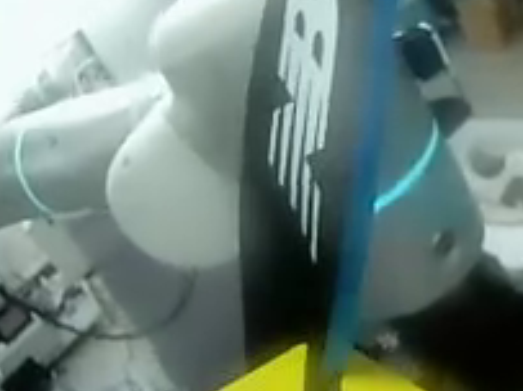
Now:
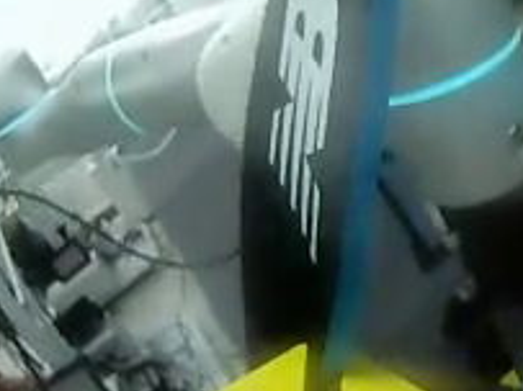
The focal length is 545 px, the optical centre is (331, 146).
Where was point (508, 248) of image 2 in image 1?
moved
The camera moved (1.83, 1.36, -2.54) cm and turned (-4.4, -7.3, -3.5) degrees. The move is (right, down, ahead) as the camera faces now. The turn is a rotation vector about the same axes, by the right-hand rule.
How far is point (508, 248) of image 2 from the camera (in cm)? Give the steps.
Match in image 1: it moved, so can't triangulate
Depth by eye ≈ 32.0 cm
